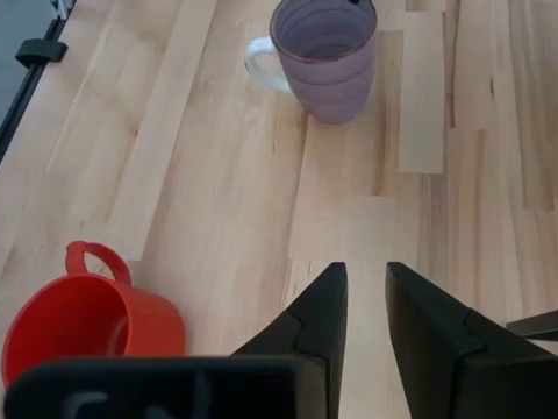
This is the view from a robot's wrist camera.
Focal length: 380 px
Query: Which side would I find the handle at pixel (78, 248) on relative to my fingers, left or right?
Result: left
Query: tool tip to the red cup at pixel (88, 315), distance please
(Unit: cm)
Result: 27.6 cm
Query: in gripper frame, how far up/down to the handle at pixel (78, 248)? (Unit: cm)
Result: down 6.6 cm
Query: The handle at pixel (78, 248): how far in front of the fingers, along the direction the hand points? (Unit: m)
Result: 0.151 m
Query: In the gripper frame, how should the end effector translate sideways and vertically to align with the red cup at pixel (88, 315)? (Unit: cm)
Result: left 20.1 cm; down 12.1 cm
